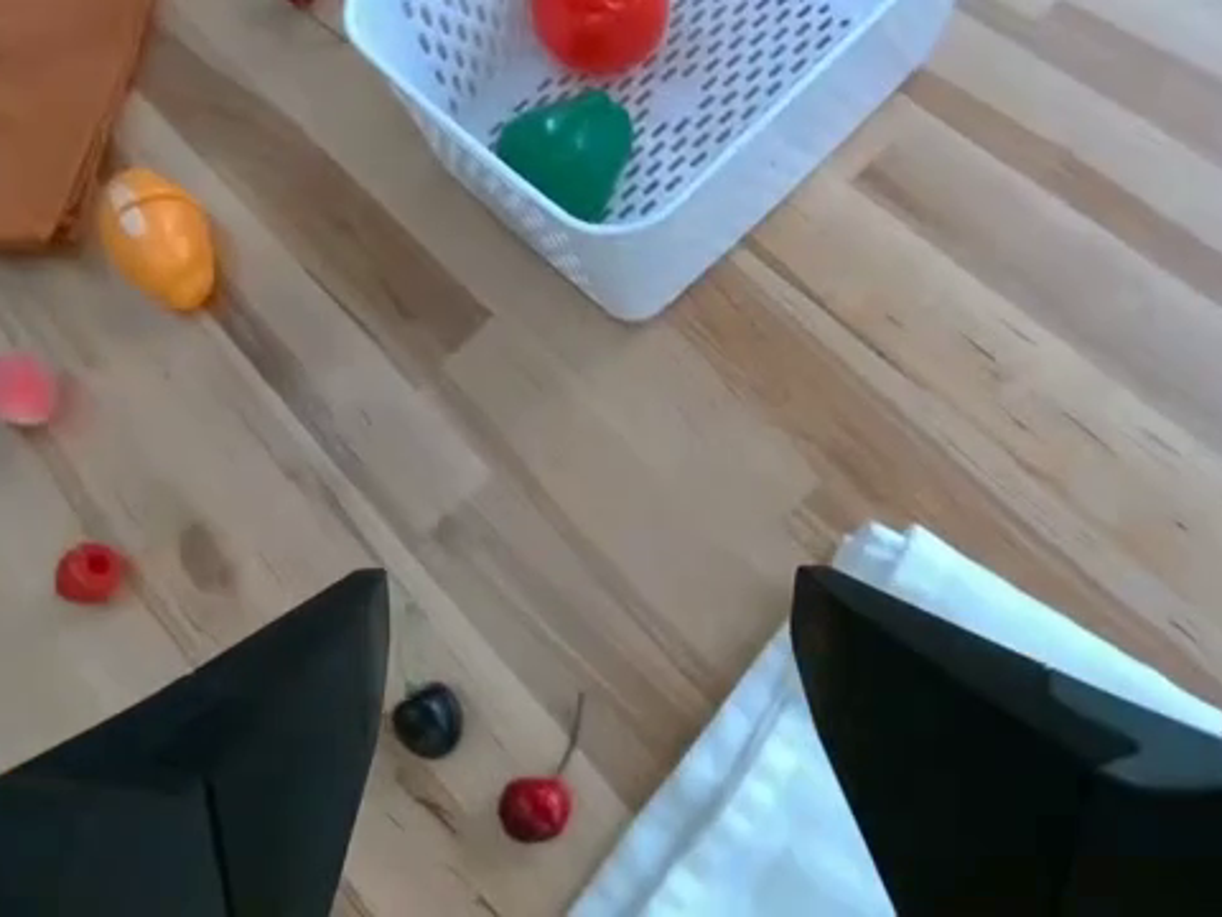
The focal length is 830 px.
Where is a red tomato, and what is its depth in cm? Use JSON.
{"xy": [604, 39], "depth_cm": 31.8}
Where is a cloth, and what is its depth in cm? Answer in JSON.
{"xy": [742, 841], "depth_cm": 25.5}
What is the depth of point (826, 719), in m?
0.096
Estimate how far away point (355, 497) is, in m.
0.328
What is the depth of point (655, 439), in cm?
31.0
